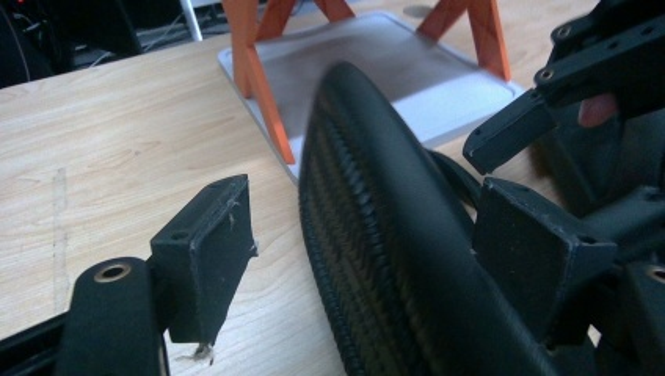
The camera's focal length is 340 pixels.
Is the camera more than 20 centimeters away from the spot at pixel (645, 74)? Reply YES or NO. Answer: NO.
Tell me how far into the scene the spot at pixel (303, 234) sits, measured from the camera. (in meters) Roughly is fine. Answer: About 0.22 meters.
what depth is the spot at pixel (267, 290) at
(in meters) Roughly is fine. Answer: About 0.21 meters.
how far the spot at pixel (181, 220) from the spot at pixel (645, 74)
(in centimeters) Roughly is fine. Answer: About 18 centimeters.
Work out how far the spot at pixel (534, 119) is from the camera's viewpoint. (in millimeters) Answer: About 154 millimeters.
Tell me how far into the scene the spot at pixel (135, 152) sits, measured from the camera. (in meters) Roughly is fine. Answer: About 0.31 meters.
